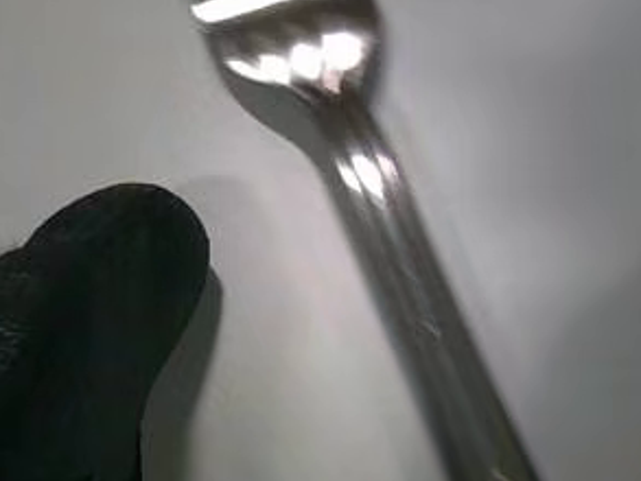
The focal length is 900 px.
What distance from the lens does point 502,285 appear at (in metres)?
0.10

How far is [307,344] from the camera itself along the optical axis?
107mm

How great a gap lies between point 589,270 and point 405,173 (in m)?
0.03

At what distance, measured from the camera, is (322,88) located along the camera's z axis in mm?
110

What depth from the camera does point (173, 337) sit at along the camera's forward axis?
93 mm

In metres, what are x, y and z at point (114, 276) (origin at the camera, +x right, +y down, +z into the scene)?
(-0.019, 0.003, 0.085)

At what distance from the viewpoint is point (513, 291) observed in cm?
10.5

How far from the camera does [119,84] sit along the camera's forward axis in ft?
0.40

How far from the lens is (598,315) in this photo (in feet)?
0.34

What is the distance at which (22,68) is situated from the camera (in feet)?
0.40

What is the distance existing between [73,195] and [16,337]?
1.87 inches

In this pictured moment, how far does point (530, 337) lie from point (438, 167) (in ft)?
0.08

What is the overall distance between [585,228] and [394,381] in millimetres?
29

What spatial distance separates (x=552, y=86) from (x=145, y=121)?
2.10 inches

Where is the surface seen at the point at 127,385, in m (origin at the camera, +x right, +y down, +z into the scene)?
(-0.017, 0.013, 0.083)

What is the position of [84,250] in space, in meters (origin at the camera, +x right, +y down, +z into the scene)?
(-0.021, 0.001, 0.084)

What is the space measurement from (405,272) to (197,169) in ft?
0.10

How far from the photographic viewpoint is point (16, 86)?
122mm
